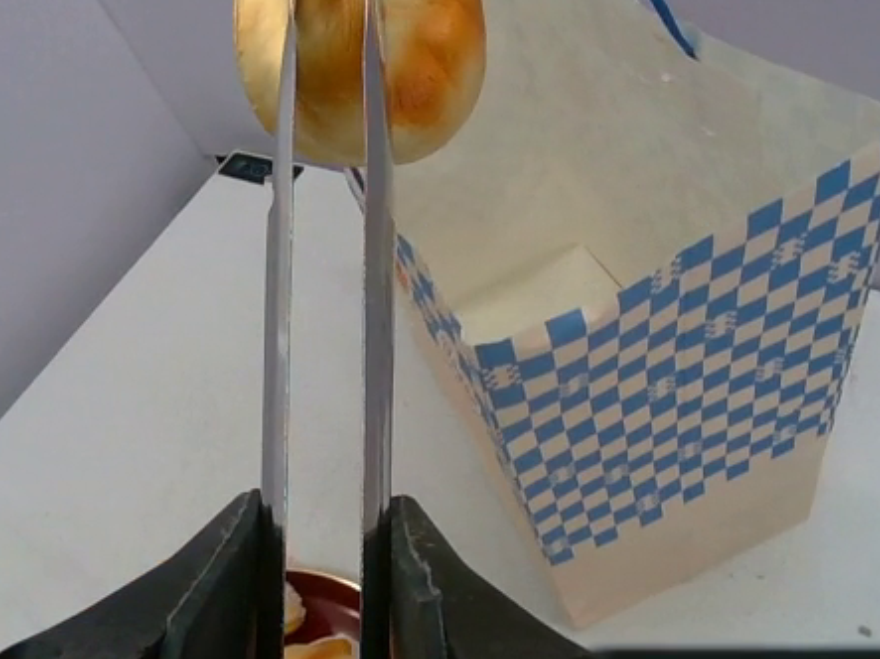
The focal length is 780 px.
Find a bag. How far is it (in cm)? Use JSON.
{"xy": [674, 302], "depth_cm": 25.3}
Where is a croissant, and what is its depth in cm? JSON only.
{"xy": [432, 4], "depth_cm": 16.7}
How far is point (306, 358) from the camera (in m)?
0.658
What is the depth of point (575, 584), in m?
0.408
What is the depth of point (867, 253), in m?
0.263
